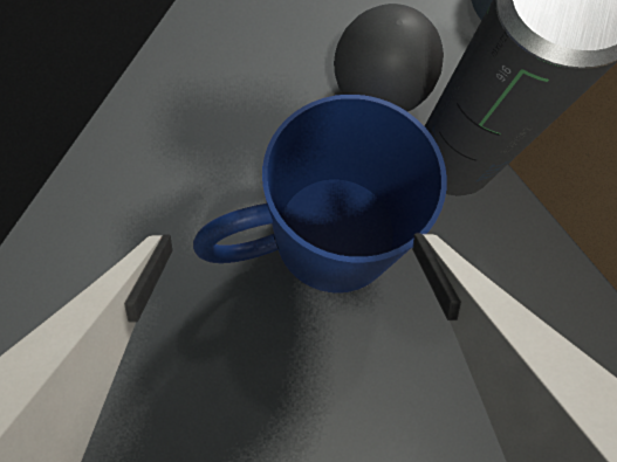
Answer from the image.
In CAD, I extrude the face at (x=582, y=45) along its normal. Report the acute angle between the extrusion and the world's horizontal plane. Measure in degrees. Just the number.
88
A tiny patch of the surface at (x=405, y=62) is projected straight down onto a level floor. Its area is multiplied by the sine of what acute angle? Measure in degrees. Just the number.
52
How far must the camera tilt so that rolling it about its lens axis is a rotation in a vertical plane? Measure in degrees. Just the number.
73
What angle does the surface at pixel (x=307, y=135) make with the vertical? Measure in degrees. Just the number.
1
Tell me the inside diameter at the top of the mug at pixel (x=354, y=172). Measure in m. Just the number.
0.075
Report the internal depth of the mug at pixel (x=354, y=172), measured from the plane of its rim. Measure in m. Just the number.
0.088
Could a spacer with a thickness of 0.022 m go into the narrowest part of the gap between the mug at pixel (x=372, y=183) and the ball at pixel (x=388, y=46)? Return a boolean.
true
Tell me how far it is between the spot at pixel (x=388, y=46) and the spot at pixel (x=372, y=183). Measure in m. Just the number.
0.079
